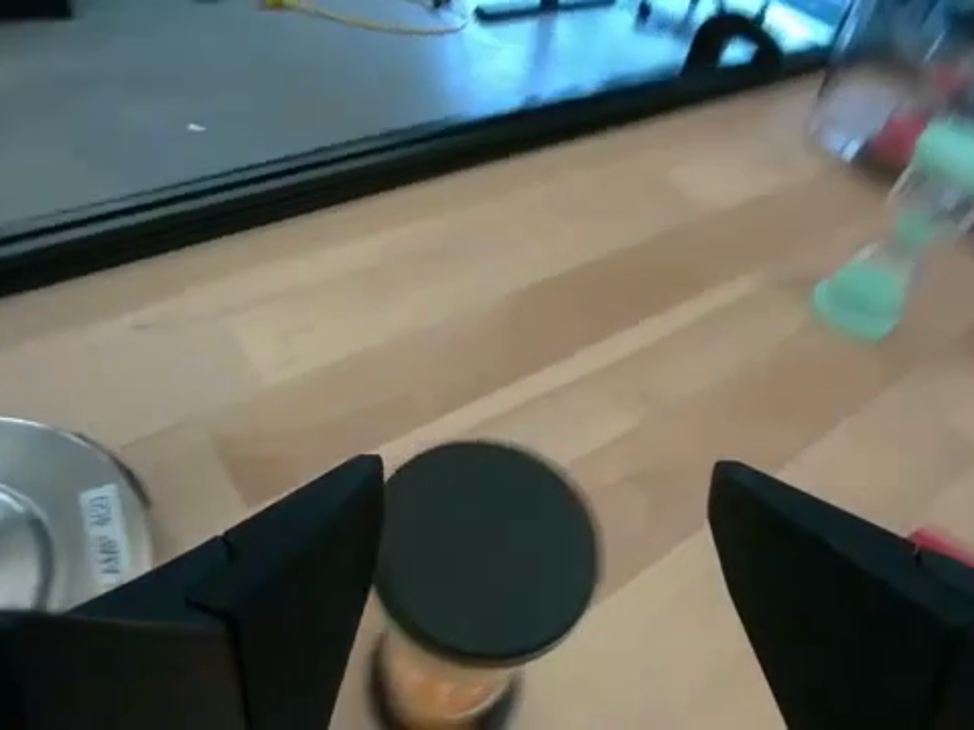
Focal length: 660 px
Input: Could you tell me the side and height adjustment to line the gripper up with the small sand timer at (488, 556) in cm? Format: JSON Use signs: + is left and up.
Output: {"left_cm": 0.9, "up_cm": -2.1}
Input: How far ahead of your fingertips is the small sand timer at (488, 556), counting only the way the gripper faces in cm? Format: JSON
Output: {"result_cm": 1.0}
